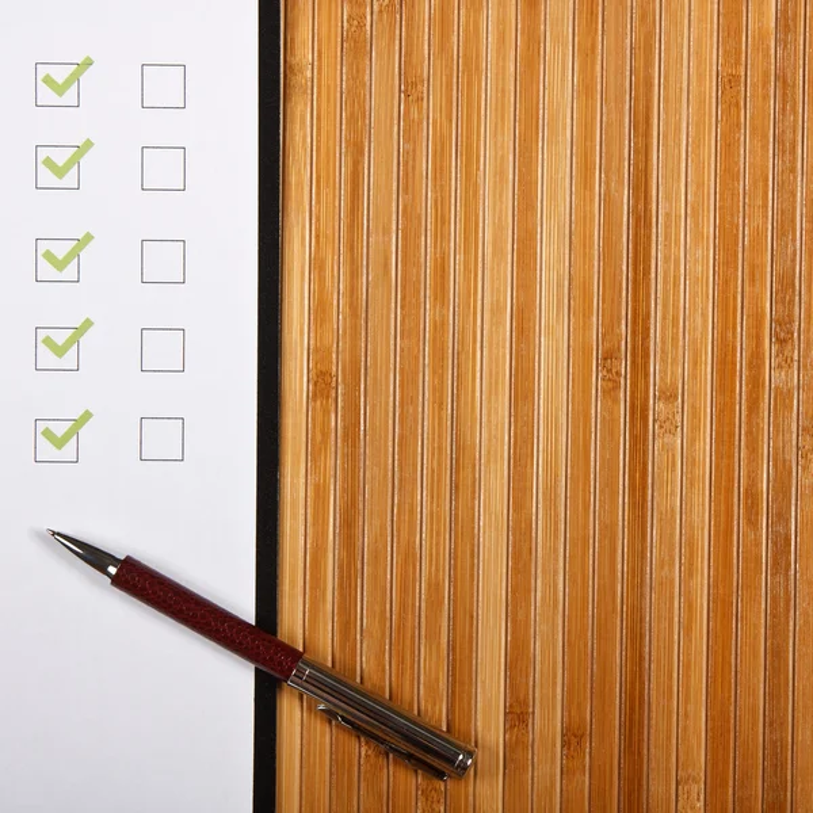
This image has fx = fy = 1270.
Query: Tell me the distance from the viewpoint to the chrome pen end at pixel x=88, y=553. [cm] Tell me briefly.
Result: 36.0 centimeters or so.
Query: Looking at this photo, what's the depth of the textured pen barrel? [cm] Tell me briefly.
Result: 35.9 centimeters from the camera.
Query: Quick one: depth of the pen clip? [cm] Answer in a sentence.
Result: The depth is 36.5 centimeters.
